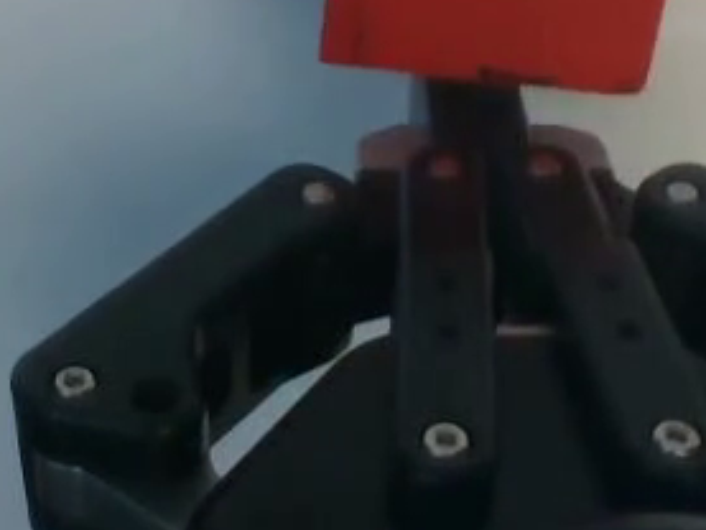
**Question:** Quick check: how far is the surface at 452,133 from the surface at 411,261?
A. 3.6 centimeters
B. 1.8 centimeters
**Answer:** A

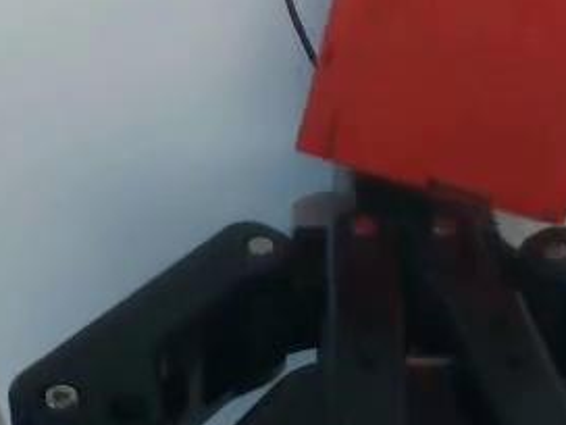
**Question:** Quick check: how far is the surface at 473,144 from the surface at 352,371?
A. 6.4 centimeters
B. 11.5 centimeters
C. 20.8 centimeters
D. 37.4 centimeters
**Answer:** A

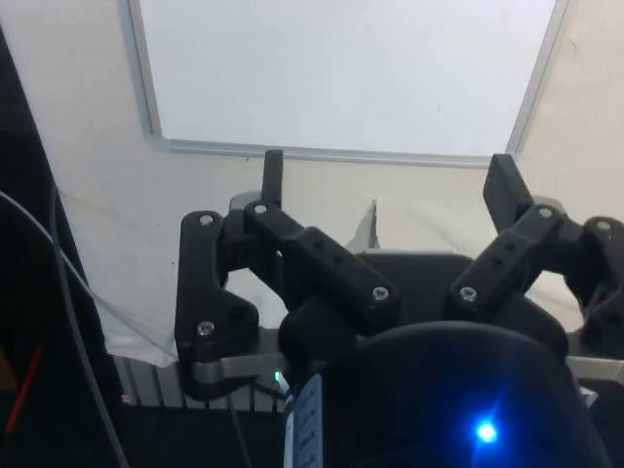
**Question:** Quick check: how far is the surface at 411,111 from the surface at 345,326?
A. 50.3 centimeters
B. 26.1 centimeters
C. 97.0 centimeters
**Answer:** A

